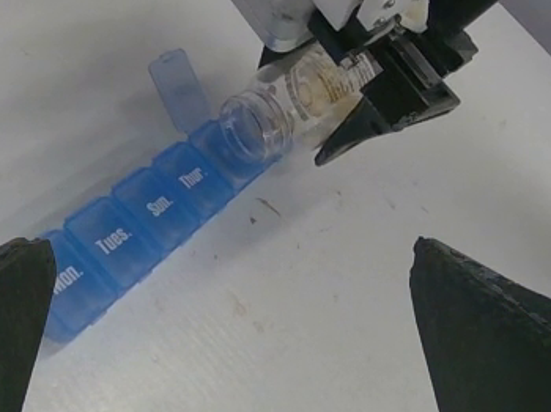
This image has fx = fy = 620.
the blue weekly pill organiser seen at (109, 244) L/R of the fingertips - Left
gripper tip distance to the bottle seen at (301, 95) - 173 millimetres
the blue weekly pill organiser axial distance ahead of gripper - 61 millimetres
